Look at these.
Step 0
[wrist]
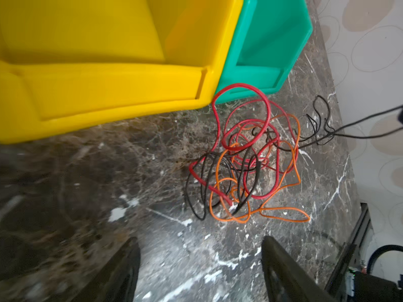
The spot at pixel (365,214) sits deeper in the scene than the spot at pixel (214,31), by 39.1 cm.
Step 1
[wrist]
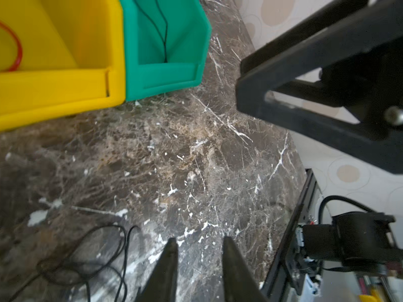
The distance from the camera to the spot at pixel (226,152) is 28.8 cm.
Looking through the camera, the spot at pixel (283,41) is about 11.3 cm away.
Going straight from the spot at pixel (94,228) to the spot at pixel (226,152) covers 20.6 cm.
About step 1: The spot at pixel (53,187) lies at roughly 12.7 cm from the camera.
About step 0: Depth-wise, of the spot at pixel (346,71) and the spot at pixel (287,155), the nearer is the spot at pixel (287,155).
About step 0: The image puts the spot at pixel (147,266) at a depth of 11.9 cm.
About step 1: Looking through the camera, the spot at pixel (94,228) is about 13.6 cm away.
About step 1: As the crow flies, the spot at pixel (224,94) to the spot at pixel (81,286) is 32.2 cm.
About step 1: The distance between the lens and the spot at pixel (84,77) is 12.2 cm.
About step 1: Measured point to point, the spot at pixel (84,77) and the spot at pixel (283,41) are 14.0 cm apart.
